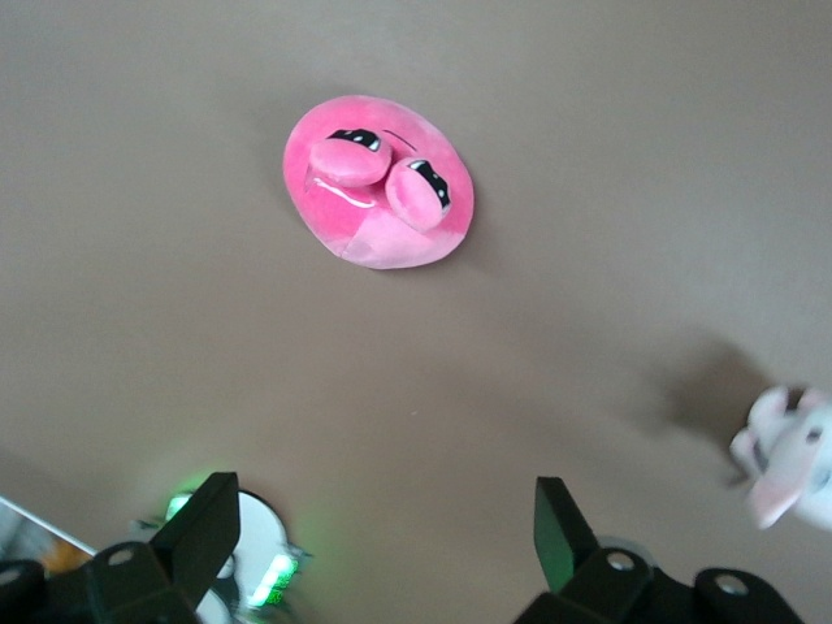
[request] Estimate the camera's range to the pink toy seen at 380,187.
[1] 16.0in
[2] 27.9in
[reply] [1] 16.0in
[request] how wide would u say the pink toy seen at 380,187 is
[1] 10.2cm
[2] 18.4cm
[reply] [2] 18.4cm
